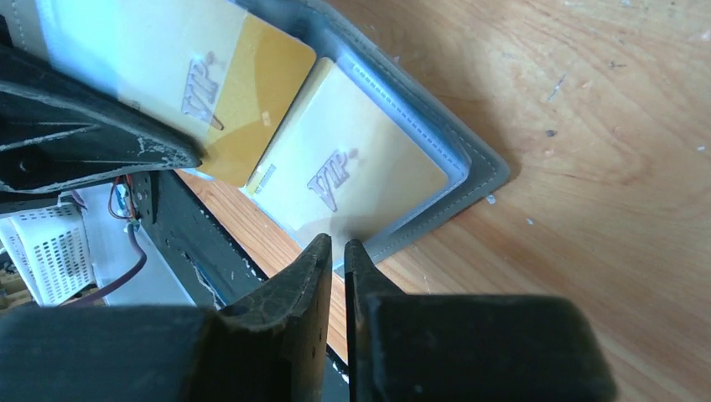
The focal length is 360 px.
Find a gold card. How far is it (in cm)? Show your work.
Position in the image: (344, 176)
Edges: (283, 121), (391, 229)
Apparent span = √((391 - 283)² + (229 - 121)²) = 153 px
True span ≈ 5.6 cm
Depth = focal length × true span / apparent span = 360 × 5.6 / 153 = 13.2 cm
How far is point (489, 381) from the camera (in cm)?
3.0
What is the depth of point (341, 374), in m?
0.217
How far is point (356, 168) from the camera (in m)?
0.128
